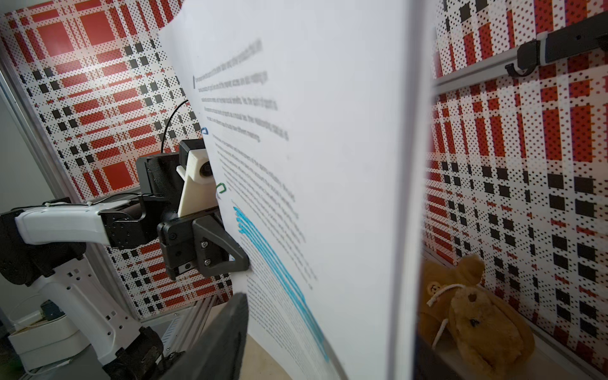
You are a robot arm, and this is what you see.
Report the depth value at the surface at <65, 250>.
40.1 centimetres
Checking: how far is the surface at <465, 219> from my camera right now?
53.1 centimetres
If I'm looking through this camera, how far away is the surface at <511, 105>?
35.3 centimetres
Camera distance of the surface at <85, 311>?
40.1 centimetres
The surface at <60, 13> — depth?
58.5 centimetres
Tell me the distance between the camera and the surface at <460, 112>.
45.1 centimetres
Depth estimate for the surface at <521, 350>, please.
33.3 centimetres
